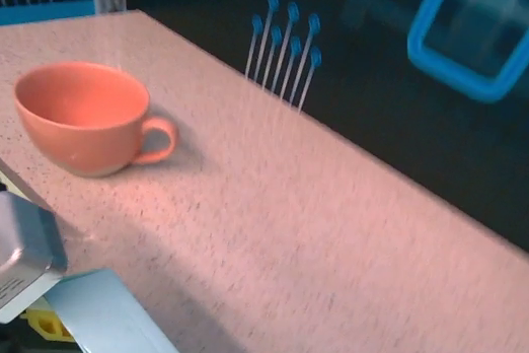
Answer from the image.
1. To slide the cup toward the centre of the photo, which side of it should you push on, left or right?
Left
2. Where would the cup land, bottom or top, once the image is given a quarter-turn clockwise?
Top
